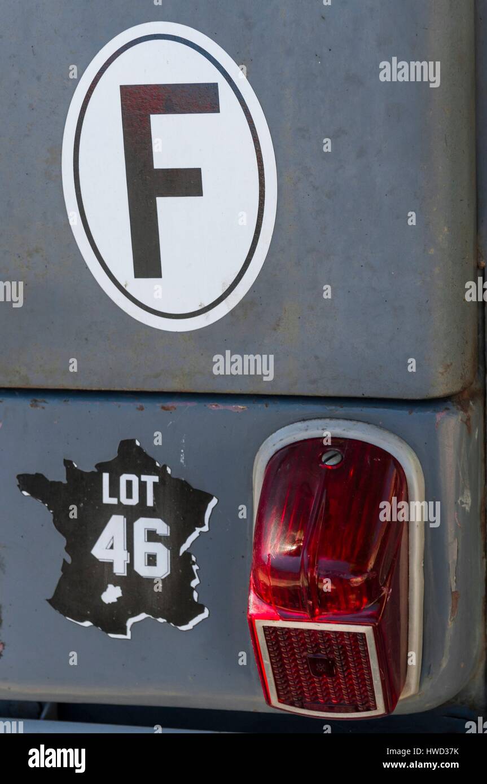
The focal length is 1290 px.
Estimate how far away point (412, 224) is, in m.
0.632
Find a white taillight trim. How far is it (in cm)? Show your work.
Position in the image: (413, 527)
Edges: (326, 421), (418, 689)
Size in the image = sqrt((418 - 326)^2 + (689 - 421)^2) = 283 px
Actual size ≈ 14.3 cm
Distance = focal length * actual size / size in the image = 1290 * 14.3 / 283 = 65.2 cm
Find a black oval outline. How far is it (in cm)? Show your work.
Position in the image: (259, 169)
Edges: (155, 33), (188, 317)
Size in the image = sqrt((188 - 155)^2 + (317 - 33)^2) = 286 px
Actual size ≈ 14.5 cm
Distance = focal length * actual size / size in the image = 1290 * 14.5 / 286 = 65.4 cm
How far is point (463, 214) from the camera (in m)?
0.641
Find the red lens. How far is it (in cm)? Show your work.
Position in the image: (329, 579)
Edges: (332, 711), (334, 438)
Size in the image = sqrt((334 - 332)^2 + (711 - 438)^2) = 273 px
Actual size ≈ 13.1 cm
Distance = focal length * actual size / size in the image = 1290 * 13.1 / 273 = 61.9 cm
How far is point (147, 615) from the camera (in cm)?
68.1
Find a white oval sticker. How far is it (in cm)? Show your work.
Position in the image: (169, 177)
Edges: (152, 22), (185, 330)
Size in the image = sqrt((185 - 152)^2 + (330 - 22)^2) = 310 px
Actual size ≈ 15.6 cm
Distance = focal length * actual size / size in the image = 1290 * 15.6 / 310 = 64.9 cm
